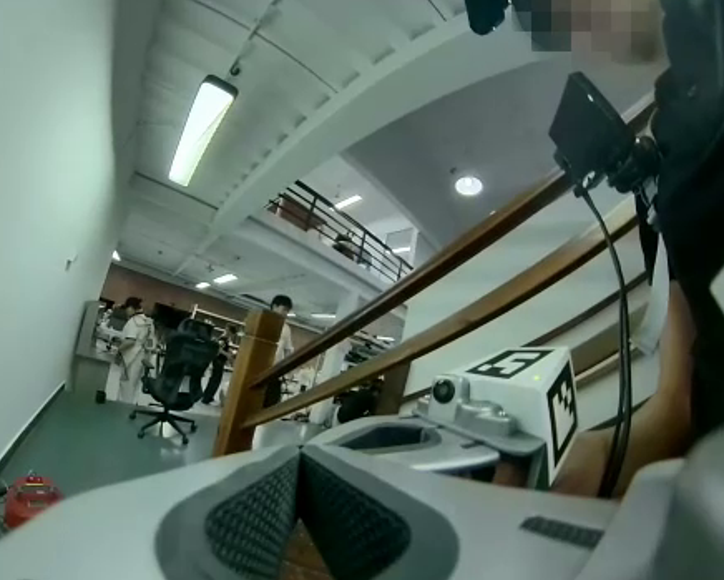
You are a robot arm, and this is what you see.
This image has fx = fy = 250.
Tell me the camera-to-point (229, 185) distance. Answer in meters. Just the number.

2.34

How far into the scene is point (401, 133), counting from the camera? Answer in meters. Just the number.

4.03

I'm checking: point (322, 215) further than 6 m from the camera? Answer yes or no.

no

